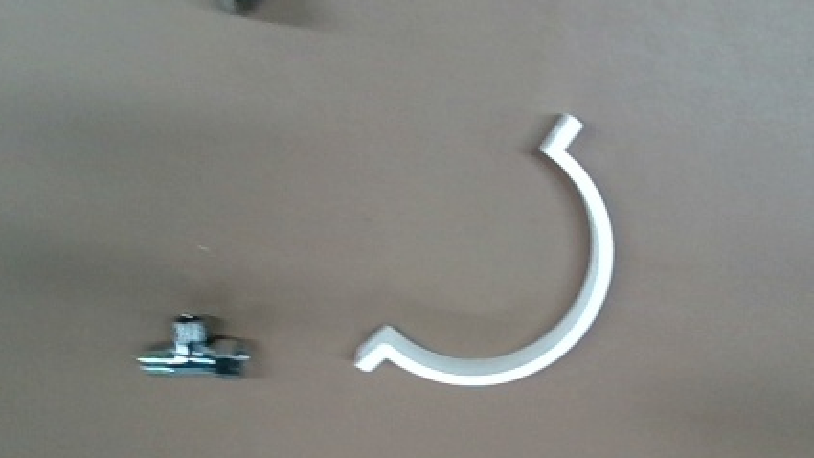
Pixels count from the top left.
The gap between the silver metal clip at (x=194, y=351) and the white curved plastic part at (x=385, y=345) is 6.7 cm.
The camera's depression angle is 78°.
